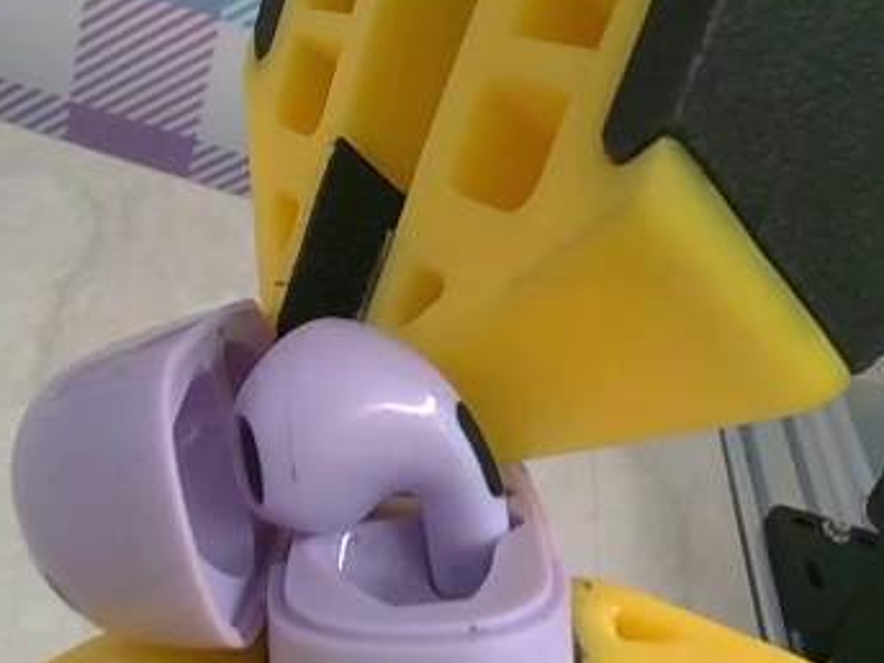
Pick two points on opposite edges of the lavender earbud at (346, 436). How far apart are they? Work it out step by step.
Physical span: about 2.0 cm
Opposite edges: (242, 391), (504, 505)
Span in the image = sqrt((504 - 242)^2 + (505 - 391)^2) = 286 px
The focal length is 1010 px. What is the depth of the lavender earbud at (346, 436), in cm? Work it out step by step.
Depth = focal length * physical span / span in the image = 1010 * 2.0 / 286 = 7.1 cm
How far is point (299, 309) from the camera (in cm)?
9.6
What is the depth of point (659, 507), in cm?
50.0
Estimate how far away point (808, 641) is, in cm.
44.7
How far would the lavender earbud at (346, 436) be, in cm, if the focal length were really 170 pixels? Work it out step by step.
Depth = focal length * physical span / span in the image = 170 * 2.0 / 286 = 1.2 cm
